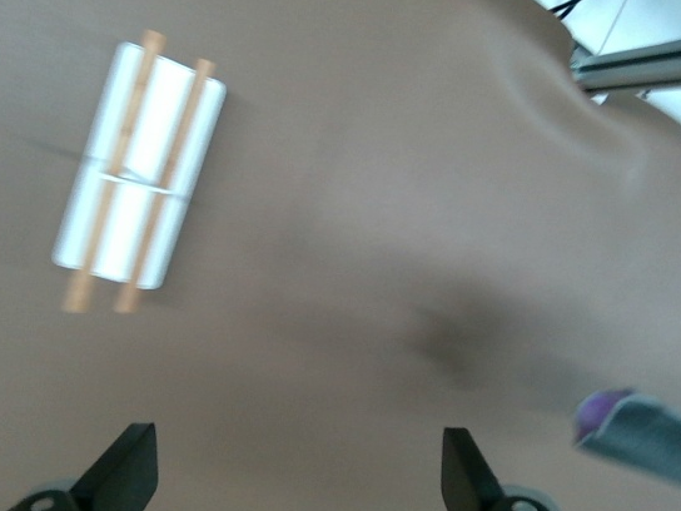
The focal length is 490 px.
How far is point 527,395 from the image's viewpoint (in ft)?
2.464

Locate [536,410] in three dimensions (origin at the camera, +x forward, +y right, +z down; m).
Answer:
(0.765, 0.310, 0.245)

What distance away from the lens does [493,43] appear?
611mm

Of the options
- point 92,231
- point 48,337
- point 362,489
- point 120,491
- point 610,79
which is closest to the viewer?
point 120,491

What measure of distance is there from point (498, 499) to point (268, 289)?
49.2cm

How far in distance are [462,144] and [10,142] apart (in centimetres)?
50.7

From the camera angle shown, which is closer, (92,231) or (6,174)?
(92,231)

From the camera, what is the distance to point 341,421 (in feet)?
2.164

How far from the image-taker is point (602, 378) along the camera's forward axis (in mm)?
796

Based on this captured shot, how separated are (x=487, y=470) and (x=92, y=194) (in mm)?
495

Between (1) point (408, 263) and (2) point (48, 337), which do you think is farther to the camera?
(1) point (408, 263)

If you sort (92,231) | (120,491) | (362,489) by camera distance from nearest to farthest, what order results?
(120,491) → (92,231) → (362,489)

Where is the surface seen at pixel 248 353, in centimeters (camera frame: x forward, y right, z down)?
(59.7, -11.5, 12.2)

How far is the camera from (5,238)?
487 mm

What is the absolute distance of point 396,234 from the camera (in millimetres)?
626

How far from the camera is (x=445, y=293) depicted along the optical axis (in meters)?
0.668

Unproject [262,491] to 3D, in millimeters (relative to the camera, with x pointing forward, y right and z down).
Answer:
(644, -106, 320)

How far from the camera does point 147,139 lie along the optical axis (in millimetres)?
506

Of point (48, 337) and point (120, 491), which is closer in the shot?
point (120, 491)

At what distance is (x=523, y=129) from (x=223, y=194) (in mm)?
401

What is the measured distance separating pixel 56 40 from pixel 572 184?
2.145ft

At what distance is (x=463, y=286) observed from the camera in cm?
67.5

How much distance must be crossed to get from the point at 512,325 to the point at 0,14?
0.708 meters
